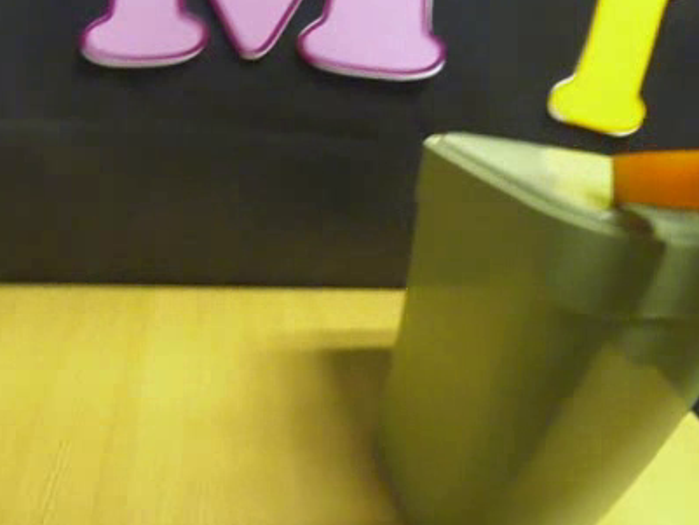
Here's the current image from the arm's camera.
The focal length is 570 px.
Identify whichever of the spot at pixel (628, 339) and the spot at pixel (323, 199) lies farther from the camera.
Answer:
The spot at pixel (323, 199)
camera to the spot at pixel (532, 485) distance pls
(in cm)
Answer:
31.5 centimeters
Find the distance between the garbage bin seen at (549, 370) and the camera. (in cm)
Answer:
26.6 centimeters
Tell me the distance from the viewpoint to the lid seen at (567, 203). (in cm)
Answer:
23.4 centimeters
